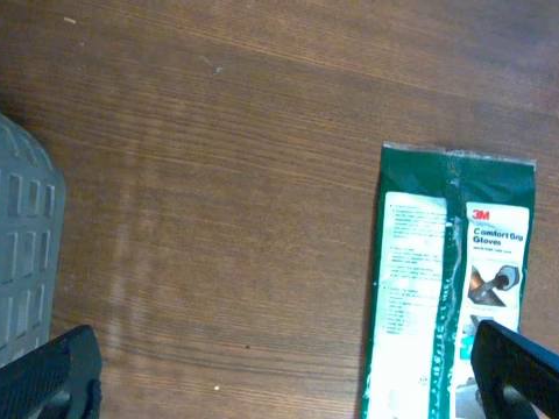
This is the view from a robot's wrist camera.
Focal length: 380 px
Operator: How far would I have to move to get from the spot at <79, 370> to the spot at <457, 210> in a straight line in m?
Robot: 0.309 metres.
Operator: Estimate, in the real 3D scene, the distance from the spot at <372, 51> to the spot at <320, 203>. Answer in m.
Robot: 0.144 metres.
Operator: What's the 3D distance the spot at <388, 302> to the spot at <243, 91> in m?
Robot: 0.217 metres.
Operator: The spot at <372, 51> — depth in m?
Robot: 0.334 metres.
